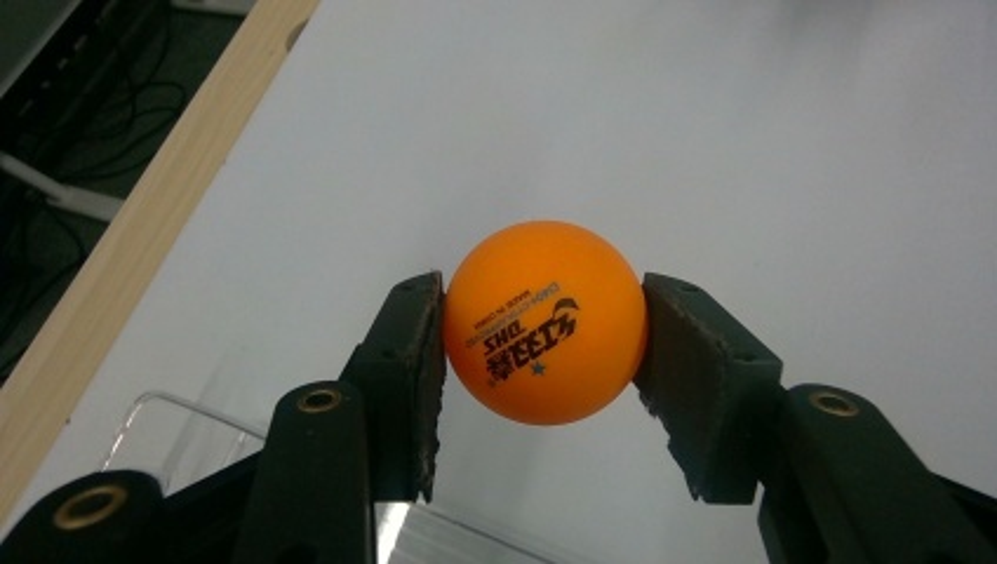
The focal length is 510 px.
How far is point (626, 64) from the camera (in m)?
0.35
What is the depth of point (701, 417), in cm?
7.0
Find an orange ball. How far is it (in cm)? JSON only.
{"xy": [544, 311], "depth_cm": 7.8}
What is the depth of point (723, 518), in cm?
23.6
